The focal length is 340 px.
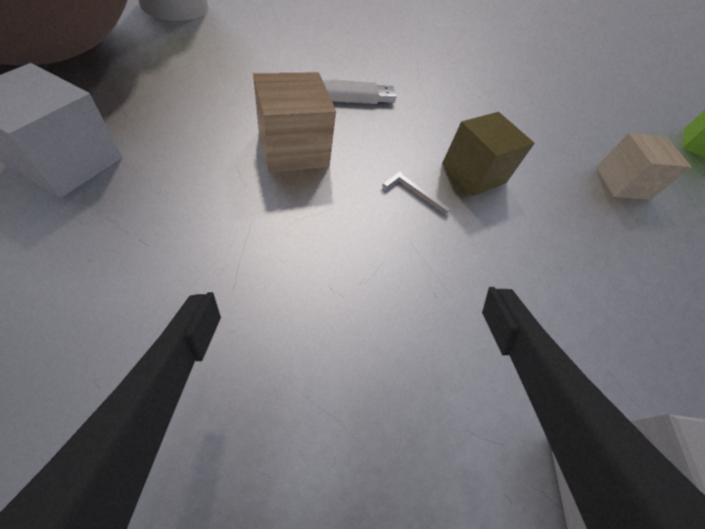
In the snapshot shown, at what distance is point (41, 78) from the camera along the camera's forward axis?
140mm

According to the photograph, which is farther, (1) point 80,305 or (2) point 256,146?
(2) point 256,146

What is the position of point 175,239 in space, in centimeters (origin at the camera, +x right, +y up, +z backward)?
(-7.5, 1.1, -14.6)

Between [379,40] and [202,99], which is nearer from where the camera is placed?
[202,99]

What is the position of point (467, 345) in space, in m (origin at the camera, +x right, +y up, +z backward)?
(0.047, -0.033, -0.139)

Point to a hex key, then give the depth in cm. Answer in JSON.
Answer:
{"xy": [416, 191], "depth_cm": 17.9}

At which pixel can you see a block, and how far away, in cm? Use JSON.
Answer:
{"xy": [52, 130], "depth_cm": 13.4}

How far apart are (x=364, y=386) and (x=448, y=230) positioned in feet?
0.291

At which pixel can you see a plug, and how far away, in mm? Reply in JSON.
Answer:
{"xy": [359, 91], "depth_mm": 213}

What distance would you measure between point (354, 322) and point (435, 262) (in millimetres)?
50

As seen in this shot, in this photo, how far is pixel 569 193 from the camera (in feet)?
0.660

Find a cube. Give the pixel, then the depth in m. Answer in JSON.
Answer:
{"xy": [294, 120], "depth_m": 0.154}

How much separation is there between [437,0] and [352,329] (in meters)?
0.351

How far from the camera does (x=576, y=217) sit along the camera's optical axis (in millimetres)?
190

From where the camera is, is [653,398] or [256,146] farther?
[256,146]

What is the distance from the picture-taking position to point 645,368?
14.5 cm

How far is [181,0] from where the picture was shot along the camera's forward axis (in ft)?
0.767

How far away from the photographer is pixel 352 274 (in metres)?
0.149

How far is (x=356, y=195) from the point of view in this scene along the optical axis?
0.175 m

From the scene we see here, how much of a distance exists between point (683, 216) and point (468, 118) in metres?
0.141

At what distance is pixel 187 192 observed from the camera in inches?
6.32
